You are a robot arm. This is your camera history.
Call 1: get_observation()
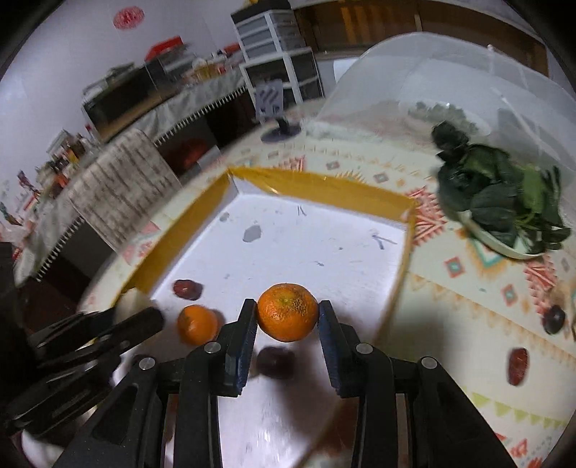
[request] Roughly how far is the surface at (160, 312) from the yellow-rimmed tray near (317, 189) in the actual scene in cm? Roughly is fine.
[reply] approx. 19 cm
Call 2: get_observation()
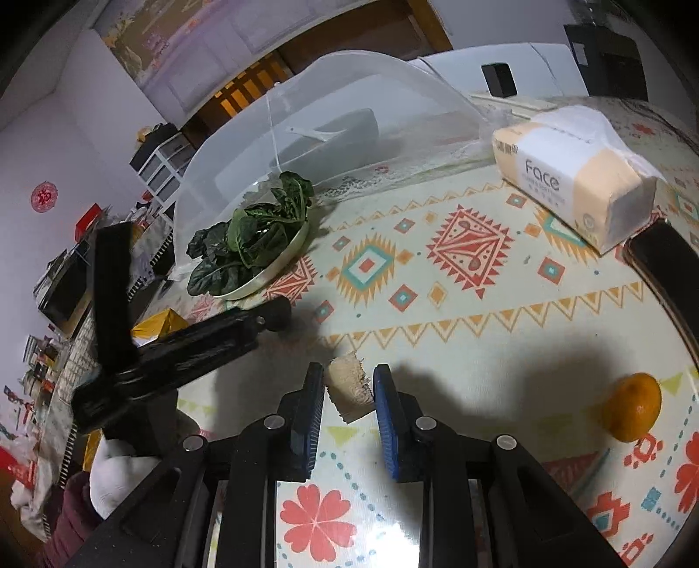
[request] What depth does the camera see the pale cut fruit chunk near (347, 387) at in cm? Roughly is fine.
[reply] approx. 11 cm
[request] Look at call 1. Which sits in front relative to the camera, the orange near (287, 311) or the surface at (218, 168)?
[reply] the orange near (287, 311)
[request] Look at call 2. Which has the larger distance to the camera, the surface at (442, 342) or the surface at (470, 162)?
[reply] the surface at (470, 162)
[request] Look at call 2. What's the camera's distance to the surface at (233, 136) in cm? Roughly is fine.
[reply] approx. 42 cm
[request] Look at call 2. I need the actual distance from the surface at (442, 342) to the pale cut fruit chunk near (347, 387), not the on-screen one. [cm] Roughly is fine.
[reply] approx. 8 cm
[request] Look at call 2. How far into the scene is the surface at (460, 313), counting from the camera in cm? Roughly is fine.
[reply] approx. 17 cm
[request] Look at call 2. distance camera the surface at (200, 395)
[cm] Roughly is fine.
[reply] approx. 25 cm
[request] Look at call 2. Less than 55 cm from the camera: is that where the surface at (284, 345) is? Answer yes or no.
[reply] yes
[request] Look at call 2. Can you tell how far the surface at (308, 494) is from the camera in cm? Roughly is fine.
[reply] approx. 14 cm
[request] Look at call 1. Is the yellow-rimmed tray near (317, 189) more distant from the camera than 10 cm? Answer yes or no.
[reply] yes
